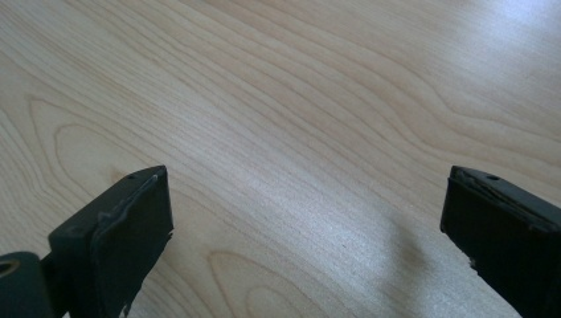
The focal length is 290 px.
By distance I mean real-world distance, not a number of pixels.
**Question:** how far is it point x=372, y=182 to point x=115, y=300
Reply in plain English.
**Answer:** Somewhere around 9.8 cm.

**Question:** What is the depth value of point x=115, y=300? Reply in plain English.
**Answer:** I'd say 6.1 cm.

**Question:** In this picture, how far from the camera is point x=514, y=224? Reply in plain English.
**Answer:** Its depth is about 6.5 cm.

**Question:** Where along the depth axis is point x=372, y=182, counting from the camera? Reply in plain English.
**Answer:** About 12.1 cm from the camera.

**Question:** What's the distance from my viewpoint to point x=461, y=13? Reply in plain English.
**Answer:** Around 17.0 cm.

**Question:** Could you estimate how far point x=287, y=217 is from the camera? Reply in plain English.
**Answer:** It's roughly 11.5 cm from the lens.

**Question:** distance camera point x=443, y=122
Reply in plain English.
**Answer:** Somewhere near 13.4 cm.

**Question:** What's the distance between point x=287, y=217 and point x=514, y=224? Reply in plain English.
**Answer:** Roughly 7.1 cm in a straight line.

